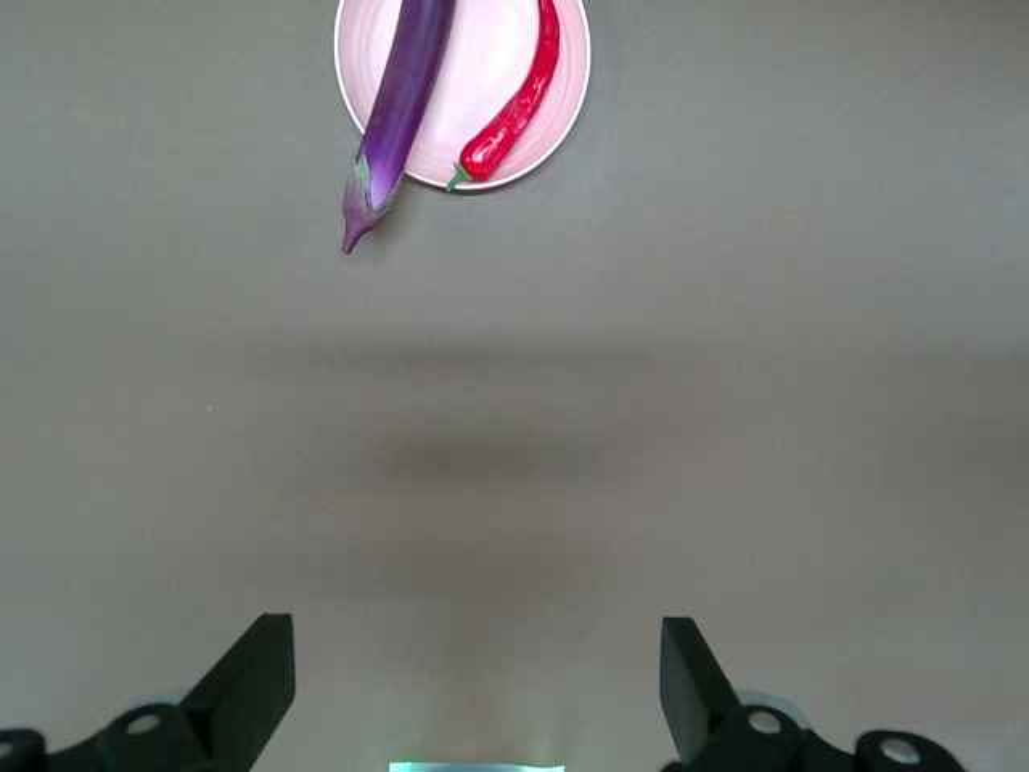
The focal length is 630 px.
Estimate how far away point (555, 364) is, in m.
0.567
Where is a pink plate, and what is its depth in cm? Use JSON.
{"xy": [484, 58], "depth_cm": 49.8}
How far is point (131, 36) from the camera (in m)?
0.485
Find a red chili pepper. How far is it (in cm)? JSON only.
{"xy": [518, 105], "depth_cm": 48.8}
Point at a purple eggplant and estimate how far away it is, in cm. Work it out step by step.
Location: (397, 105)
Opposite edges: (369, 117), (417, 132)
Size in the image = √((417 - 369)² + (132 - 117)²) = 50 px
Actual size ≈ 3.6 cm
Depth = focal length · actual size / size in the image = 630 · 3.6 / 50 = 45.4 cm
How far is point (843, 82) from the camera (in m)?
0.515
